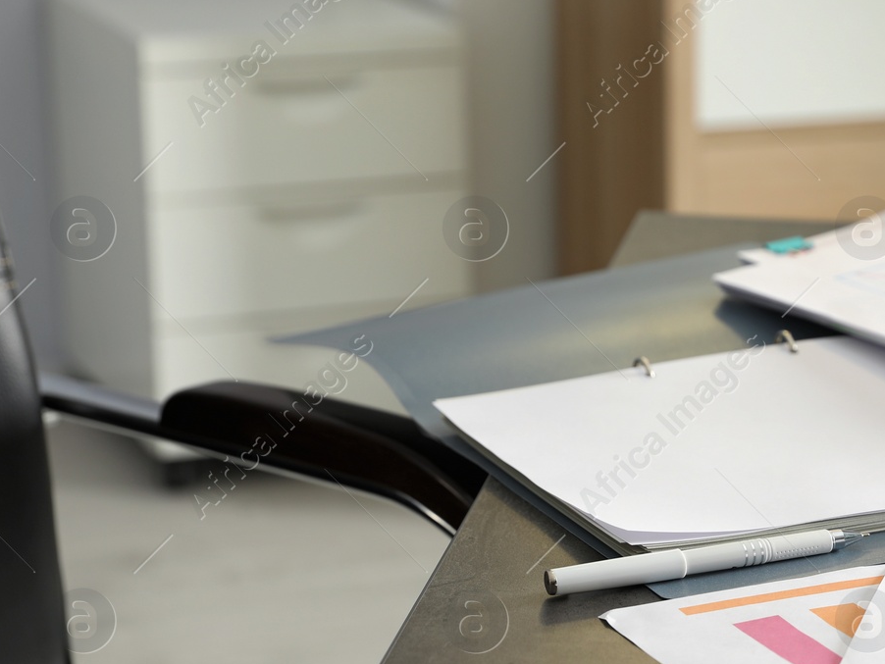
Operator: From this photo, how wide is the white pen at (690, 561)?
Robot: 0.9 cm.
Operator: Out of the blank white page at (787, 438) and the white filing cabinet at (247, 169), which one is the farther away?
(A) the white filing cabinet
(B) the blank white page
Robot: (A)
Operator: Work out how far the white pen at (690, 561) is from the camera's viewpoint.
(A) 81.3 cm
(B) 171.6 cm
(C) 38.6 cm
Robot: (A)
